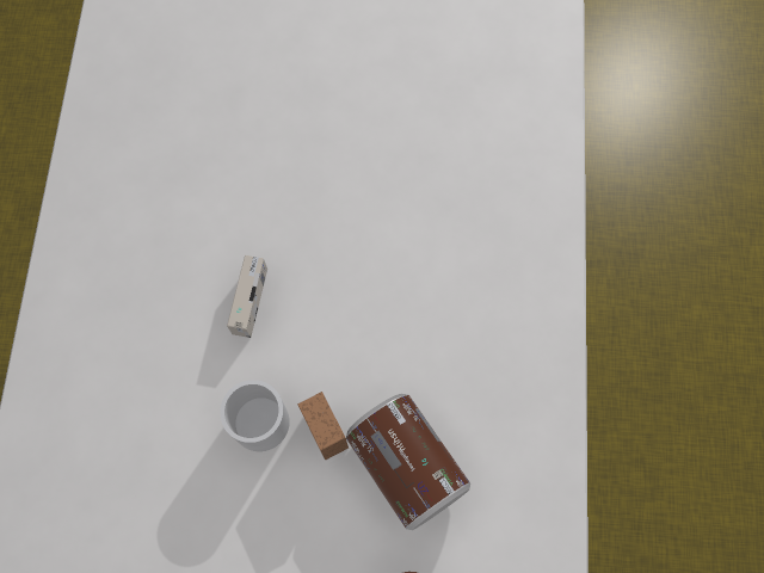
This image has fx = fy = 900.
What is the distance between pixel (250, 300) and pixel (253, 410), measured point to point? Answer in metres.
0.11

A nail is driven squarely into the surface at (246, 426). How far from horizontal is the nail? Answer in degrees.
90

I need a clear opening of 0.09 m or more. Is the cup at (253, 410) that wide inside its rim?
no

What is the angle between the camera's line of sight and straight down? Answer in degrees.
19

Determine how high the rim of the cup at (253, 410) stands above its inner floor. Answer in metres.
0.06

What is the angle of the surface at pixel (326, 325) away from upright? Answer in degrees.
90

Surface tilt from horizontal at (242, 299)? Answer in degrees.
0

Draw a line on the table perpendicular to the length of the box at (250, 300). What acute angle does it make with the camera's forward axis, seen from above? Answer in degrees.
79

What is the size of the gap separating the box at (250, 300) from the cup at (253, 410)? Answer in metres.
0.06

